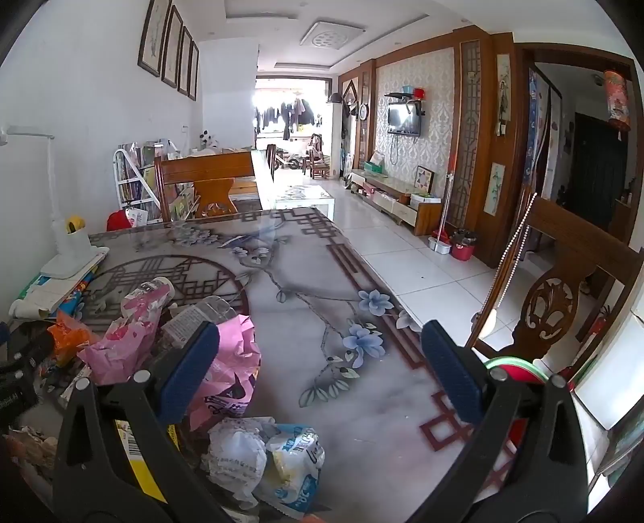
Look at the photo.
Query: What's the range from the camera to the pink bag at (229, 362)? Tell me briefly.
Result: Roughly 0.19 meters.
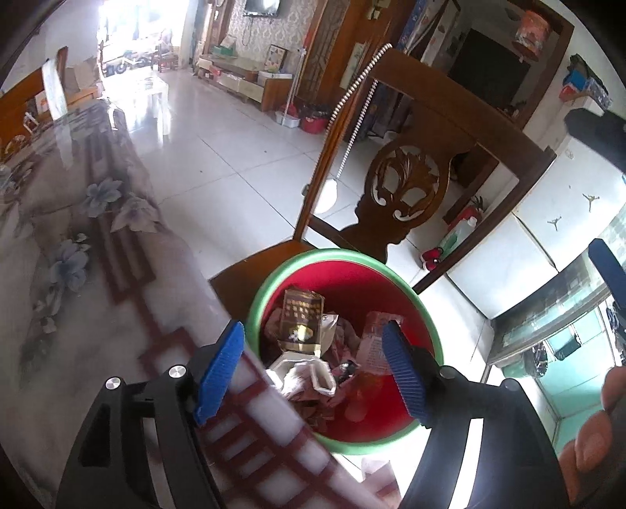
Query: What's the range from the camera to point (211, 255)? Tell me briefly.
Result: Roughly 1.01 meters.
